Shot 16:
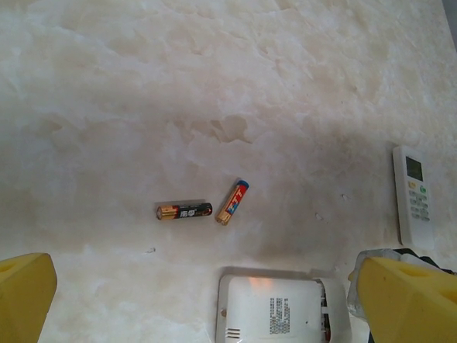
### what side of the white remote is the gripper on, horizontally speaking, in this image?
Left.

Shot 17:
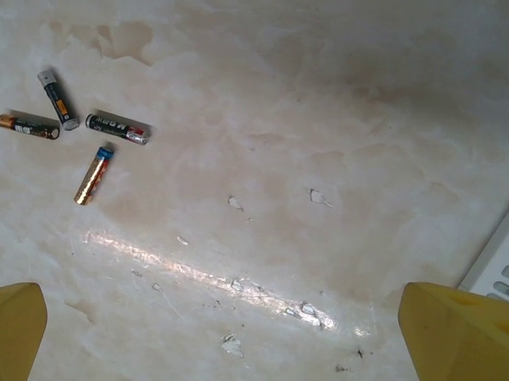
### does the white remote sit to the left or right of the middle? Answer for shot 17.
Right.

